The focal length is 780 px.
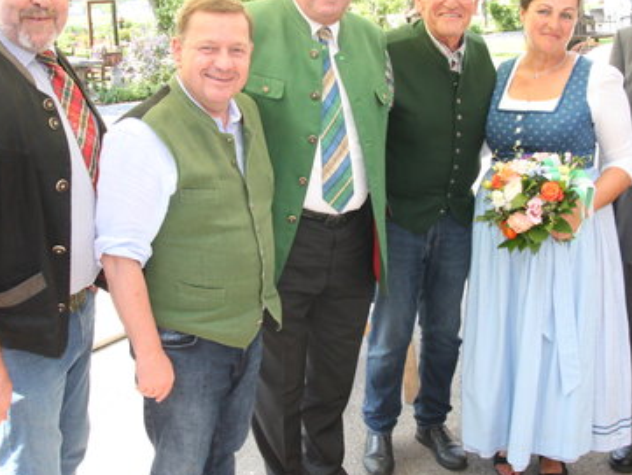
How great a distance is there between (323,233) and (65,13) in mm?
1128

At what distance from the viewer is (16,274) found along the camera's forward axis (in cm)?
202

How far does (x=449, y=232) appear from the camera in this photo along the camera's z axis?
3.27 m

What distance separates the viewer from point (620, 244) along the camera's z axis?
336 centimetres

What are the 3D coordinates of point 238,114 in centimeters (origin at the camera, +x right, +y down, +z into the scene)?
(-23, -37, 237)

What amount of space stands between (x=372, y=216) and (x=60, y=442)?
1324mm

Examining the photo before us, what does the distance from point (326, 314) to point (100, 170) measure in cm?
118

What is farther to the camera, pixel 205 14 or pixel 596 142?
pixel 596 142

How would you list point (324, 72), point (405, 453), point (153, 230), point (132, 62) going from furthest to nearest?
point (132, 62), point (405, 453), point (324, 72), point (153, 230)

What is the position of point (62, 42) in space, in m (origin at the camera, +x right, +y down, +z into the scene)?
(-8.70, -6.68, 26.88)

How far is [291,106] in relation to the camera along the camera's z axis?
8.79ft

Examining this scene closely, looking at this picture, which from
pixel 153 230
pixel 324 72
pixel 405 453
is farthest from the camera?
pixel 405 453

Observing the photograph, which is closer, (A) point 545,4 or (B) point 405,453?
(A) point 545,4

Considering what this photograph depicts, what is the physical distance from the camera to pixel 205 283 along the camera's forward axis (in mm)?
2264

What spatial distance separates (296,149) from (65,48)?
79.6 feet

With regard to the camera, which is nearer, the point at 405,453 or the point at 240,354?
the point at 240,354

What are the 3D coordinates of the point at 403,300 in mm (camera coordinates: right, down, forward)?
(371, 265, 3296)

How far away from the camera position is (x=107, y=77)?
18715 mm

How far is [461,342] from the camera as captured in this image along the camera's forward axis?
11.5 feet

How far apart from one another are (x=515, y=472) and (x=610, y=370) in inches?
24.5

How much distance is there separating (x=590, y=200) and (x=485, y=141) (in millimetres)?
573

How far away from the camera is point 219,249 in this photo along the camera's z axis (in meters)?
2.25

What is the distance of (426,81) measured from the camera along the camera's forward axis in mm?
3074
